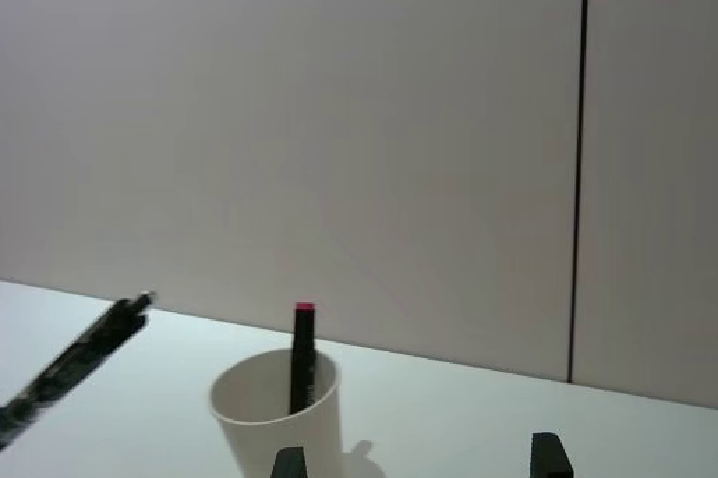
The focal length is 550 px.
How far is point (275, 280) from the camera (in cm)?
64.8
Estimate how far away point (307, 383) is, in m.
0.393
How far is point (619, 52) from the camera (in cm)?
38.8
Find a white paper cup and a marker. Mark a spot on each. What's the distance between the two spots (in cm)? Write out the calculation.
White paper cup: at (251, 393), depth ≈ 40.1 cm
Marker: at (304, 310), depth ≈ 39.2 cm
Difference across the image ≈ 7.4 cm
Depth difference = 40.1 - 39.2 = 0.9 cm
Distance = √(difference across the image² + depth difference²) = √(7.4² + 0.9²) = 7.5 cm
